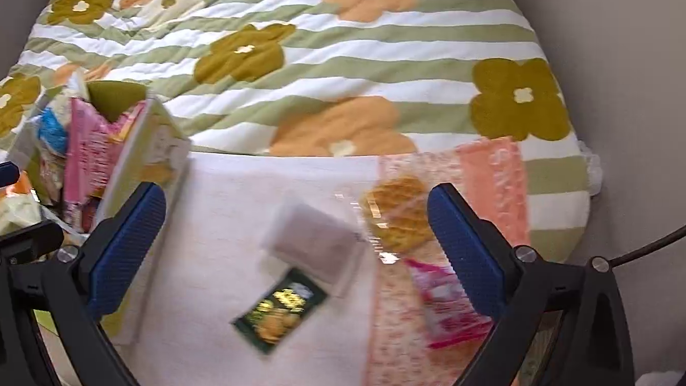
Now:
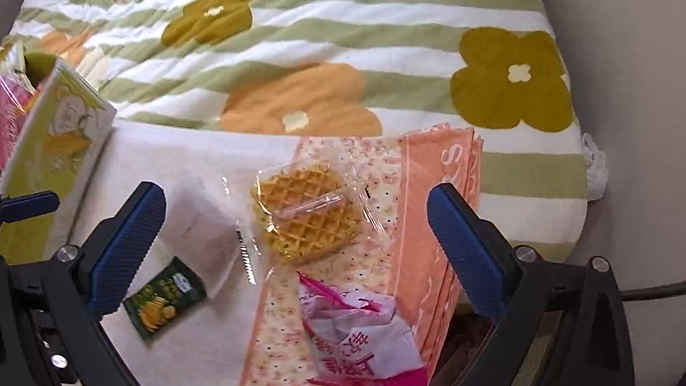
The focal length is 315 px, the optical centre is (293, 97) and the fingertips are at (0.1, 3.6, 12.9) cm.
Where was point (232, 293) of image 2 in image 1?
[350, 289]
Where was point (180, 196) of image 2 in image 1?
[292, 214]
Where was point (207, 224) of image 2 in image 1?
[327, 234]
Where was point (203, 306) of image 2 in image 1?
[323, 308]
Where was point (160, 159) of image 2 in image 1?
[253, 185]
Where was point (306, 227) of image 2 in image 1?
[413, 219]
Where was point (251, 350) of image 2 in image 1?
[372, 336]
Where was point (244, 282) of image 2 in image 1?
[360, 278]
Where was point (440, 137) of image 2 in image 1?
[487, 145]
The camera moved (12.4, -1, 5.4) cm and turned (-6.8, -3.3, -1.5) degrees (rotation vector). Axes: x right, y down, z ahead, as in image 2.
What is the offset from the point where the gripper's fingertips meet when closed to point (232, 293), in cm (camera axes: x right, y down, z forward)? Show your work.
In image 1: (350, 289)
Lens distortion: too large to triangulate
Estimated depth ≈ 24.0 cm
Right of the camera ≈ -5.5 cm
Down from the camera ≈ 17.6 cm
Offset = (right, down, depth) - fingertips = (-5.5, 17.6, 24.0) - (0.1, 3.6, 12.9) = (-5.6, 14.0, 11.1) cm
Between the fingers? no
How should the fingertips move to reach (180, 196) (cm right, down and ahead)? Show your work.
In image 1: (292, 214)
Lens distortion: too large to triangulate
Estimated depth ≈ 27.1 cm
Right of the camera ≈ -10.6 cm
Down from the camera ≈ 9.3 cm
Offset = (right, down, depth) - fingertips = (-10.6, 9.3, 27.1) - (0.1, 3.6, 12.9) = (-10.7, 5.7, 14.2) cm
Between the fingers? no
